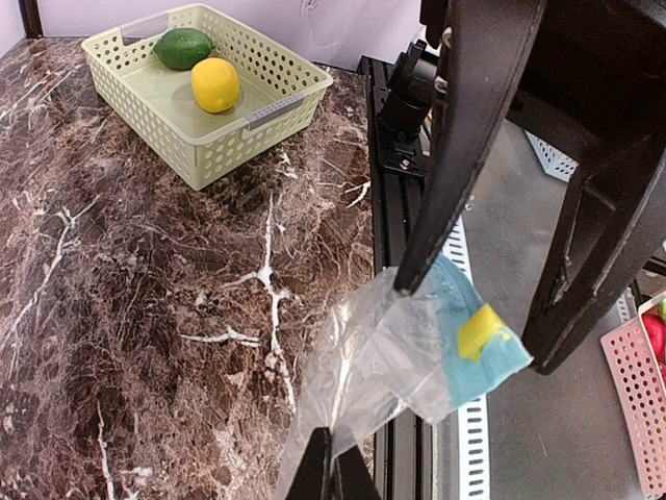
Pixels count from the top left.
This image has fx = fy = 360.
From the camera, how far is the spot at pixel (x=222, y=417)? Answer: 26.6 centimeters
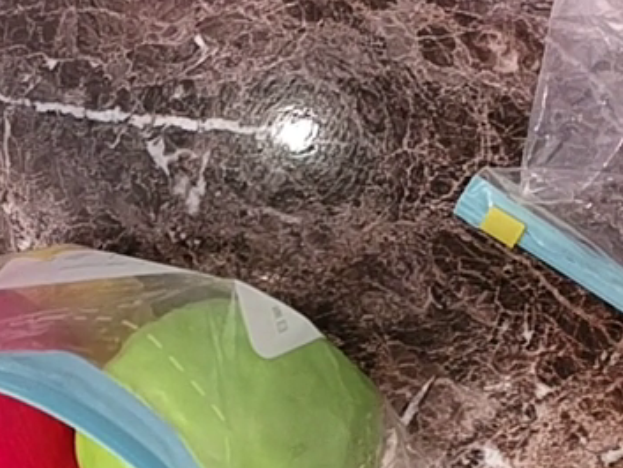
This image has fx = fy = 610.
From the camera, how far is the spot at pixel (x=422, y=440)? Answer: 21.4 centimeters
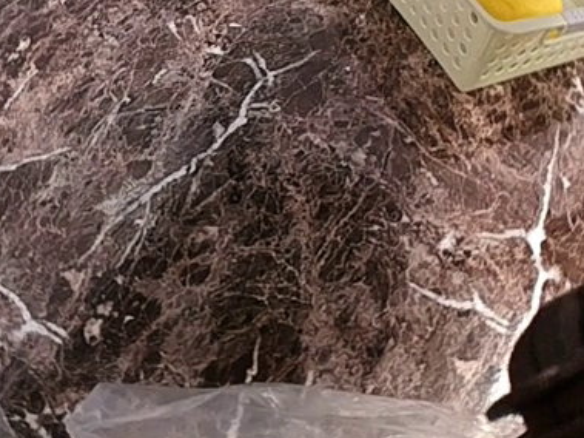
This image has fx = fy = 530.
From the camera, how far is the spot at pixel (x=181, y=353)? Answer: 29.0 centimeters
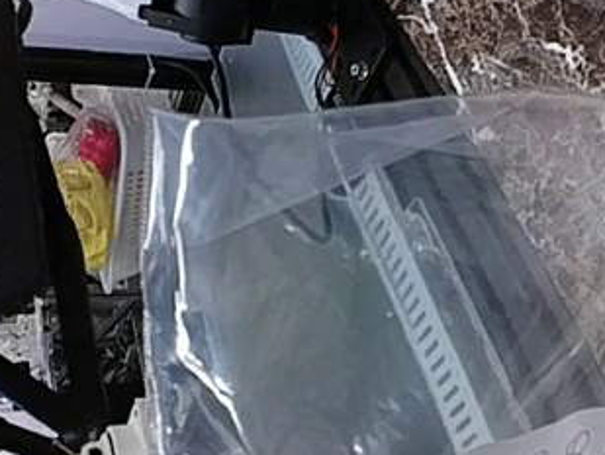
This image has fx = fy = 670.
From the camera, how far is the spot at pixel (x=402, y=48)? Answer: 44.8 centimeters
